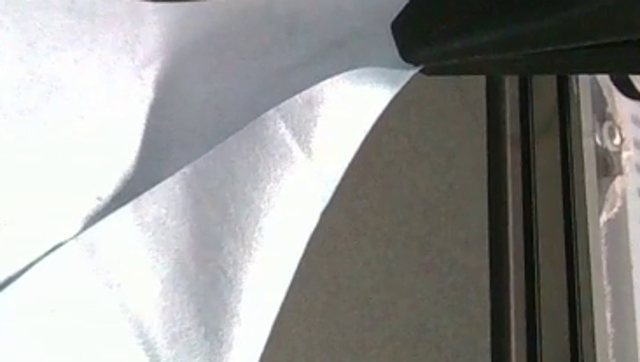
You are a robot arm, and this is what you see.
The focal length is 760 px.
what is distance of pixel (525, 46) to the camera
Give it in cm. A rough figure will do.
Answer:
approximately 13 cm
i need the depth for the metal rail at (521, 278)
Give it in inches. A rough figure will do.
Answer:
approximately 11 in
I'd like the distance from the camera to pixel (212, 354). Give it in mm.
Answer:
approximately 156 mm
